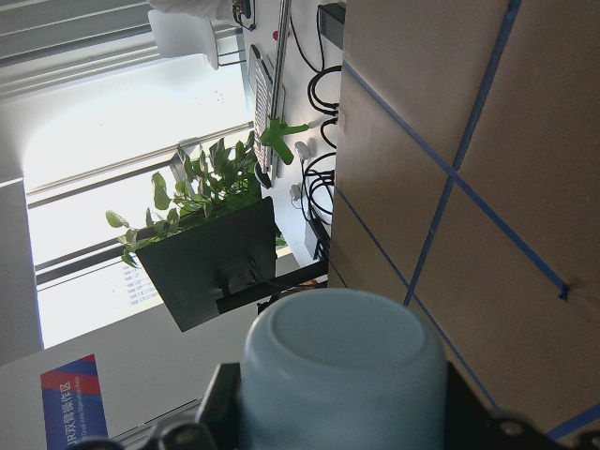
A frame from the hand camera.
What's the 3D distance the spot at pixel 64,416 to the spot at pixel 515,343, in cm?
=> 249.6
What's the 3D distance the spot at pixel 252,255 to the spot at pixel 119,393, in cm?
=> 171.8
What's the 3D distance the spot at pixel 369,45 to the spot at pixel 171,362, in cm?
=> 233.8
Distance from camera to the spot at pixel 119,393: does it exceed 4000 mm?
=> no
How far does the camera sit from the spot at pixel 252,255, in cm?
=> 112.4
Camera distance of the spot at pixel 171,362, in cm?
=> 246.7
